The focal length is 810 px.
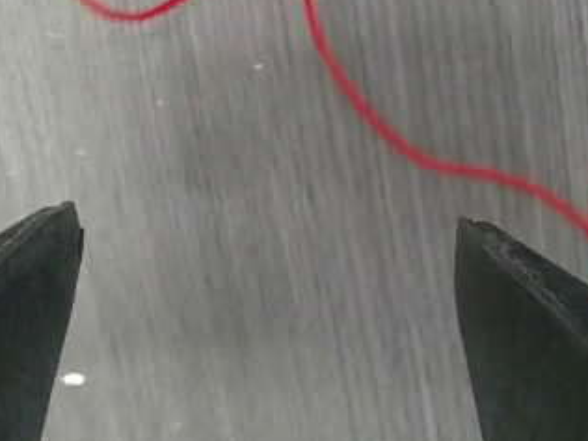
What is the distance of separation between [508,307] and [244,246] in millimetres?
100

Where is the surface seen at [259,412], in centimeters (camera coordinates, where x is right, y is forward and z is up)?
(-0.9, 22.0, -5.1)

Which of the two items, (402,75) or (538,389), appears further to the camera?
(402,75)

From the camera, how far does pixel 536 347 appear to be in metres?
0.106

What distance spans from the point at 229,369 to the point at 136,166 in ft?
0.194

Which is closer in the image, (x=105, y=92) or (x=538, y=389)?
(x=538, y=389)

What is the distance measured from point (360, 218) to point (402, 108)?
30 millimetres

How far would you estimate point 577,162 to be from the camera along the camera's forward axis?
0.202 metres

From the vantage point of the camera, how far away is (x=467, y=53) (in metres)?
0.194

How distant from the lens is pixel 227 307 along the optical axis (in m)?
0.212

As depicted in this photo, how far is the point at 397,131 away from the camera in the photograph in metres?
0.199

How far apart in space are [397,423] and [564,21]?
113 mm

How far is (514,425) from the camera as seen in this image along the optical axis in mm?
115

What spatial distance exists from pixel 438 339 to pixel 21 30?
13.2 cm

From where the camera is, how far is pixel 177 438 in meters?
0.222

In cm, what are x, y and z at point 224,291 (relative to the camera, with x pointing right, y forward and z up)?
(-1.8, 21.1, -1.8)

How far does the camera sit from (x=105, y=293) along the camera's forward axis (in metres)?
0.210

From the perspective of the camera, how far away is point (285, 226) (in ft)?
0.676

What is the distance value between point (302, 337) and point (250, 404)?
0.024m

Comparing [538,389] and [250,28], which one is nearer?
[538,389]

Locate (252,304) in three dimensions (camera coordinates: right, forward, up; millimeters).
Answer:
(-11, 212, -21)
